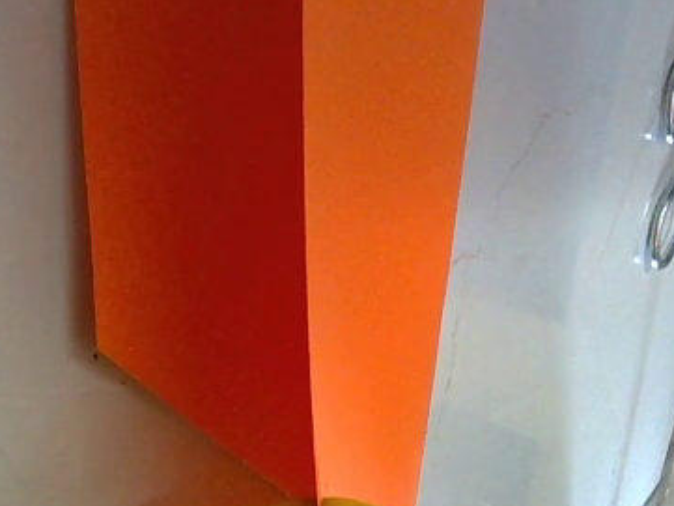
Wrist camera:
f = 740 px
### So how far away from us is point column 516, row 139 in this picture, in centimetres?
19.2 centimetres

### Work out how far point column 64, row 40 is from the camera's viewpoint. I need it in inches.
3.2 inches

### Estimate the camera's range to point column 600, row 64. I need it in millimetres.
232 millimetres

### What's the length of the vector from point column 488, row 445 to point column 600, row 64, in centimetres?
12.4 centimetres

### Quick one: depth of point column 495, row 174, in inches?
7.3 inches

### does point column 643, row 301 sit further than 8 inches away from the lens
yes

